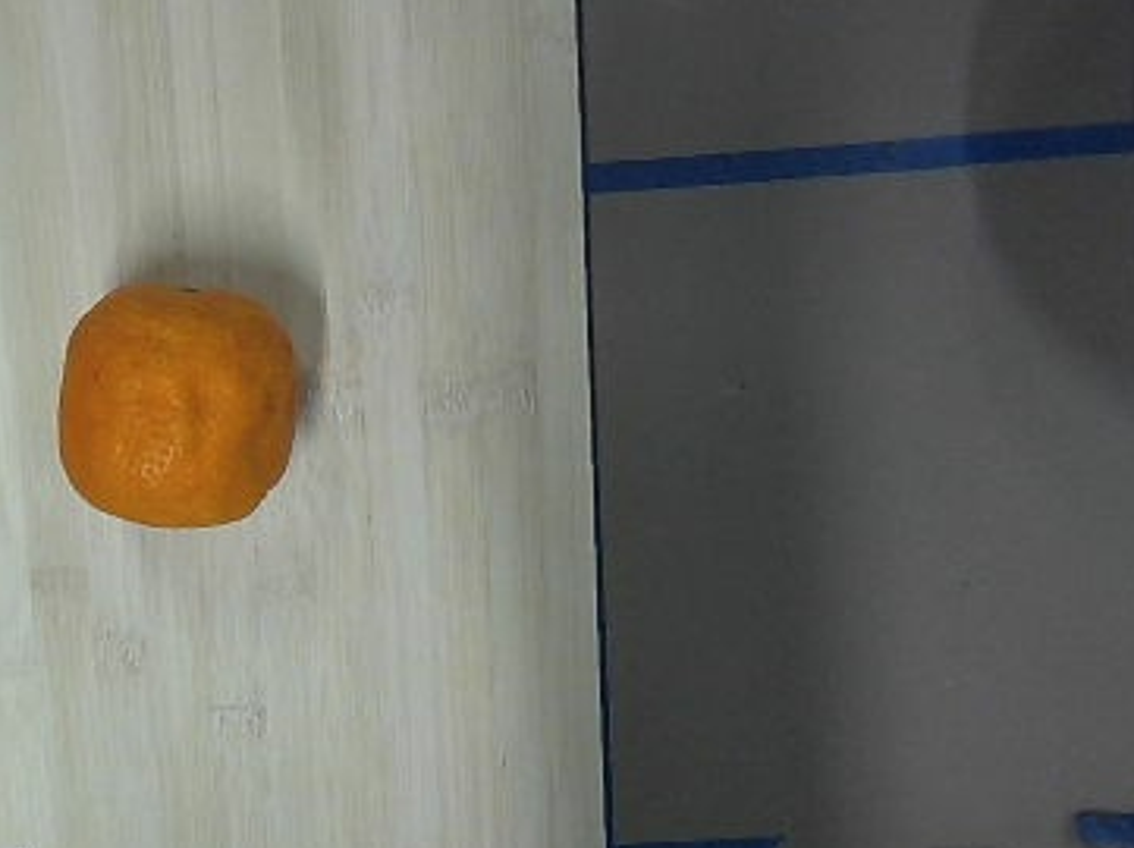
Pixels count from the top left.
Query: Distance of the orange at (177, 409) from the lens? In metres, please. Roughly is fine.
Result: Approximately 0.41 m.
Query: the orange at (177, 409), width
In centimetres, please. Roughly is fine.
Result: About 7 cm across.
